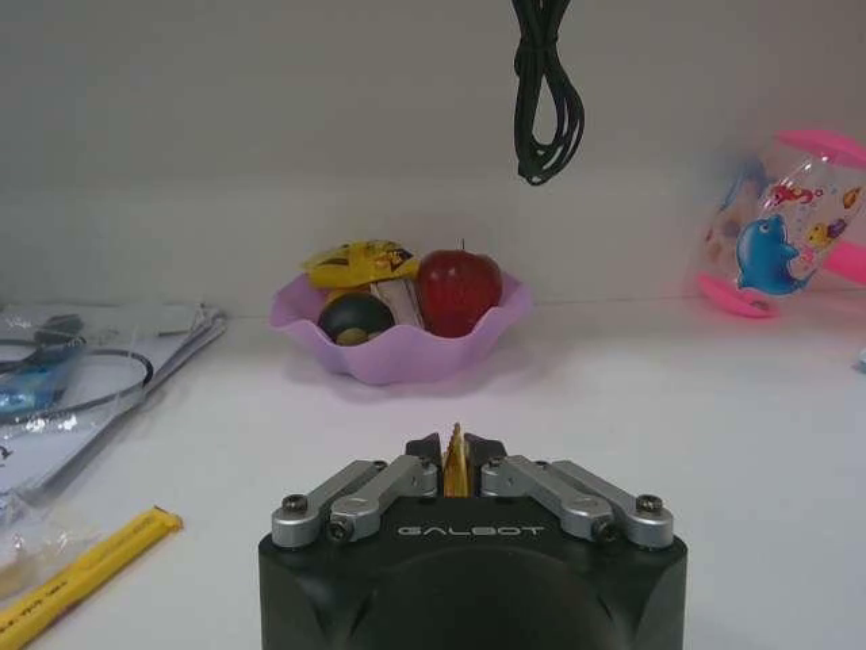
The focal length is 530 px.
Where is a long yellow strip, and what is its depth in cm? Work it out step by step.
Pixel: (81, 576)
Edge pixels: (74, 561), (96, 591)
Size in the image = √((96 − 74)² + (591 − 561)²) = 37 px
True size ≈ 1.7 cm
Distance from the camera = focal length × true size ÷ size in the image = 530 × 1.7 ÷ 37 = 24.4 cm
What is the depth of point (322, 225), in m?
0.54
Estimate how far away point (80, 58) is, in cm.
47.4
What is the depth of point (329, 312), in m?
0.41
